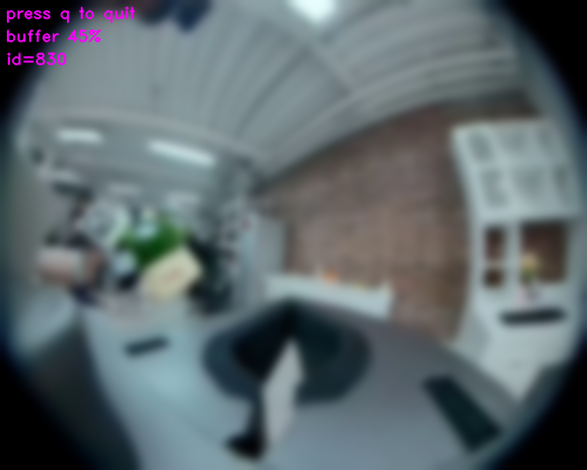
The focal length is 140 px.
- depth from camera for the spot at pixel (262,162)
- 2.19 m
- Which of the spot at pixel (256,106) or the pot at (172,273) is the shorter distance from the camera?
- the pot at (172,273)
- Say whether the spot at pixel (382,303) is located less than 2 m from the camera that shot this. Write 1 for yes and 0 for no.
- 1
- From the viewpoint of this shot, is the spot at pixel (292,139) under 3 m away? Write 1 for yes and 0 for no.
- 1
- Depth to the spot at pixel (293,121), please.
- 1.70 m
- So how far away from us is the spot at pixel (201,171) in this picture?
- 3.05 m
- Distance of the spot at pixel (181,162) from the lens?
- 2.59 m
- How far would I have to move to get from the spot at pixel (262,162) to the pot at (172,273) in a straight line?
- 2.38 m
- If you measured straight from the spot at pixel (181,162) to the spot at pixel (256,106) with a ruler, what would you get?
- 2.50 m
